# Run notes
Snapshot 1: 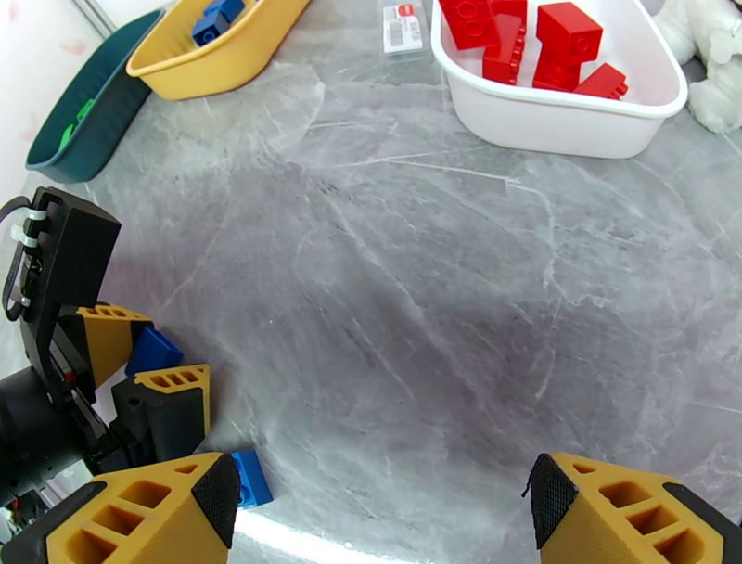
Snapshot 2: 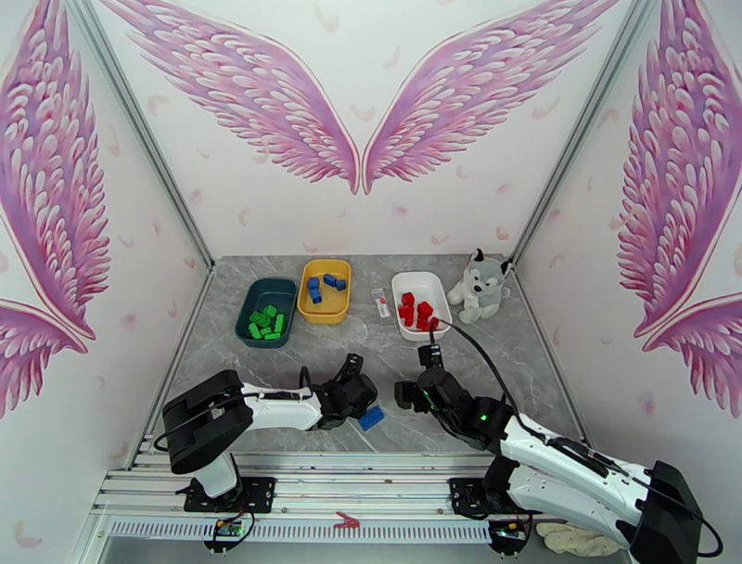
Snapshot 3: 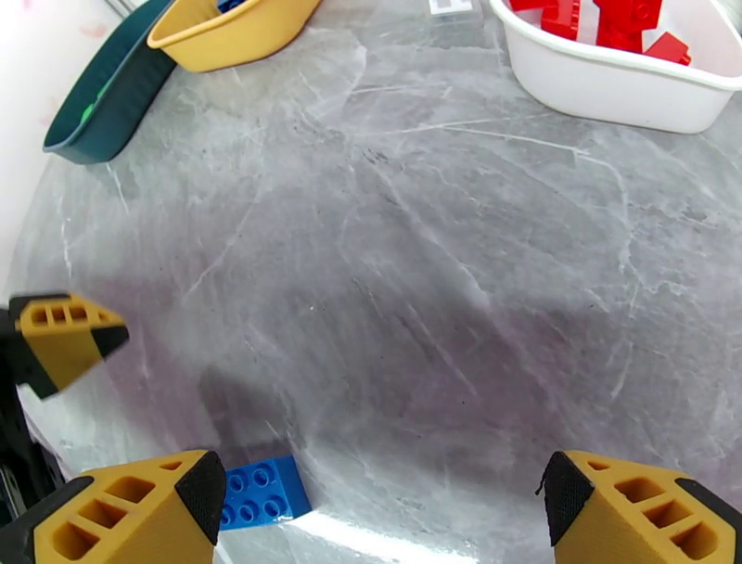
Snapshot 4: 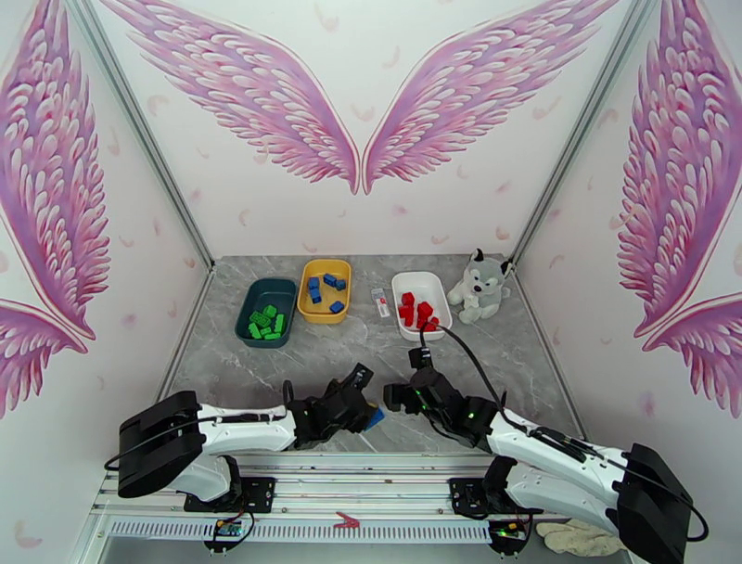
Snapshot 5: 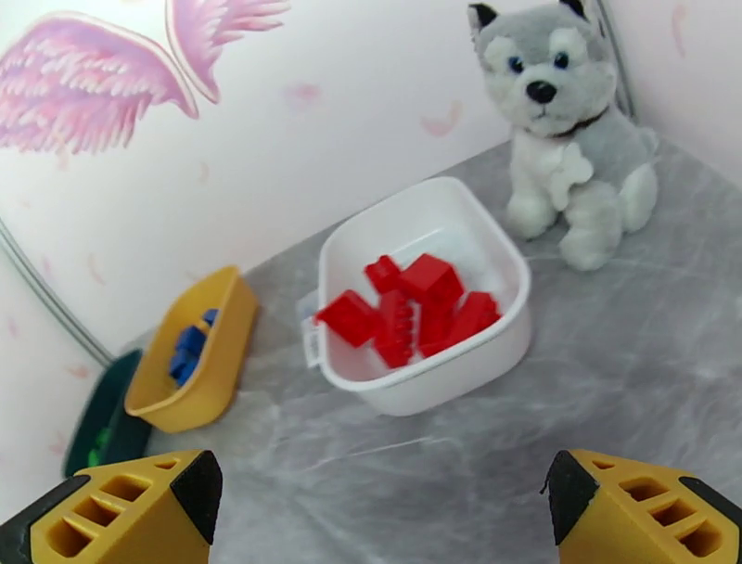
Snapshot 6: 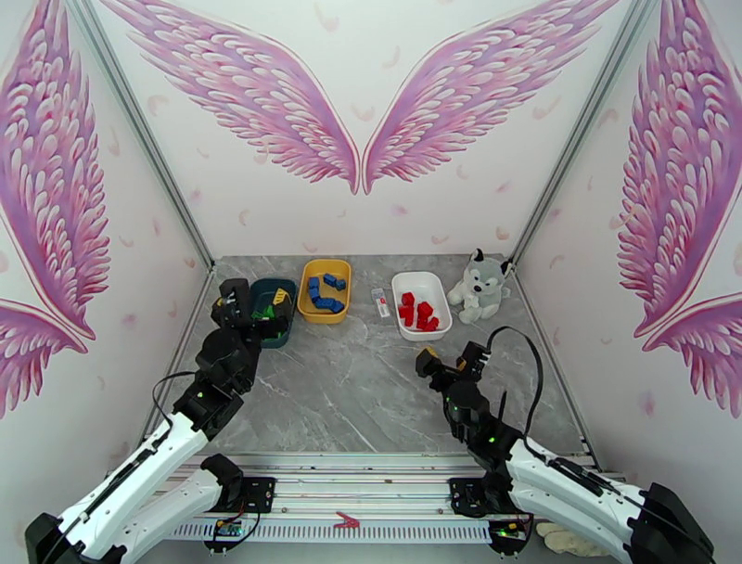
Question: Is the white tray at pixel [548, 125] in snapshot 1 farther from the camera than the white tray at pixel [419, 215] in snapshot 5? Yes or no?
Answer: No

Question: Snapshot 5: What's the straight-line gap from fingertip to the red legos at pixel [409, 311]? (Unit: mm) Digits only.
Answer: 261

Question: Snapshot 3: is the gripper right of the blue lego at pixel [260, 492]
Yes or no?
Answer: Yes

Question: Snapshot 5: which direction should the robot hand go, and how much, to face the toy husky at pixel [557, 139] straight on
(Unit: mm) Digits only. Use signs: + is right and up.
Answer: (134, 63)

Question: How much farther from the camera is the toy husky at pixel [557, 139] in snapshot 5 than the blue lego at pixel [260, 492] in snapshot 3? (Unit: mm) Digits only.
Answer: 103

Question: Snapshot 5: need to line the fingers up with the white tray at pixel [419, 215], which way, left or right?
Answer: right

